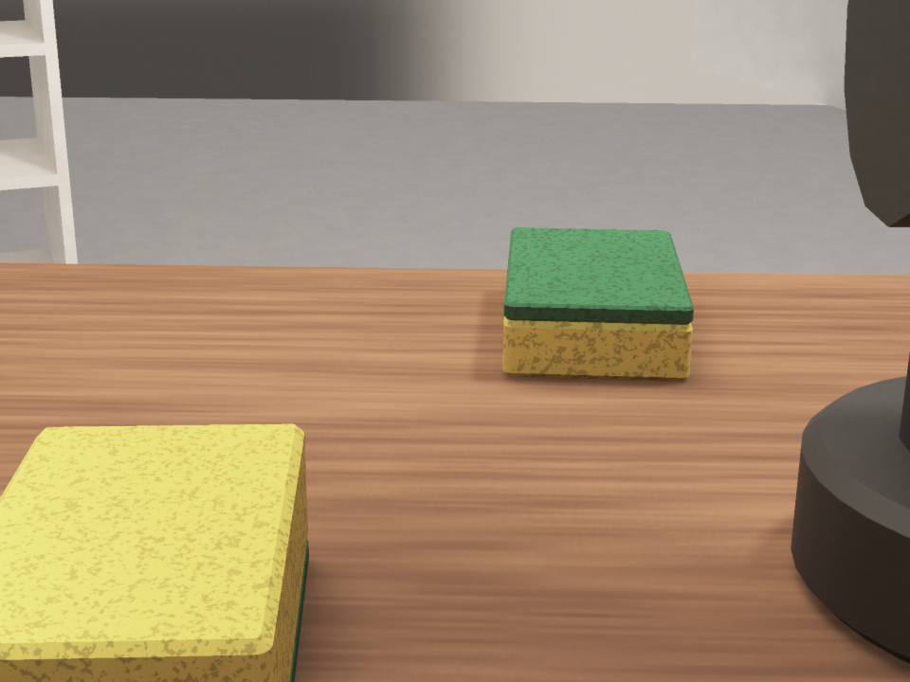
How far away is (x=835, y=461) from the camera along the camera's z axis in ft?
0.991

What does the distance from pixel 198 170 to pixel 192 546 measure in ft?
11.651

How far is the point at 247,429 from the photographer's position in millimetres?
315

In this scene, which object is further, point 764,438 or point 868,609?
point 764,438

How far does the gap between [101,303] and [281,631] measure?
29.0cm

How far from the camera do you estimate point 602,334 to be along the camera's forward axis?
43.5 centimetres

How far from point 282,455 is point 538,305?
0.152 meters

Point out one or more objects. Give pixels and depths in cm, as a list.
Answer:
- sponge (596, 305): 43.3 cm

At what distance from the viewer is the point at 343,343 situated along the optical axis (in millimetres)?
473

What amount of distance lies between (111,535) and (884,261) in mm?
2854

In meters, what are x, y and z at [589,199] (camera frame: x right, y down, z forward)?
(0.341, -0.360, 3.438)

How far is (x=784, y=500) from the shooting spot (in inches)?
14.21

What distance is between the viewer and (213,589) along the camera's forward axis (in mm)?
247

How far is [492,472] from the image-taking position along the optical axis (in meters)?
0.377

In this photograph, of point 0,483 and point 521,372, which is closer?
point 0,483

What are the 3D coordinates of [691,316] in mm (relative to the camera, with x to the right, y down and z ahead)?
(76, -8, 432)

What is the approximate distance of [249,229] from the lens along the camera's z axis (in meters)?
3.153
